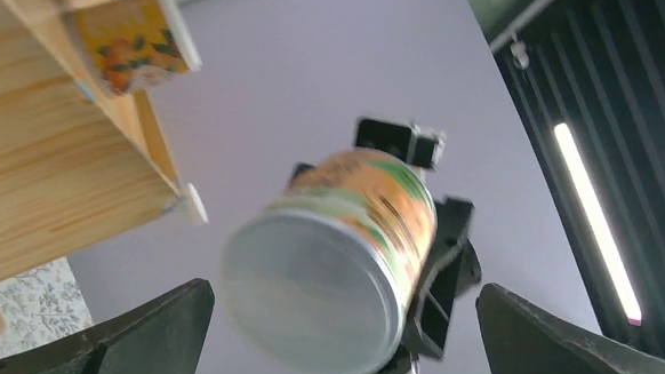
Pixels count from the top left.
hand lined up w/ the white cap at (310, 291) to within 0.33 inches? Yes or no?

no

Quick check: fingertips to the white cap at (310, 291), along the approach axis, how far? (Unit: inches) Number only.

0.3

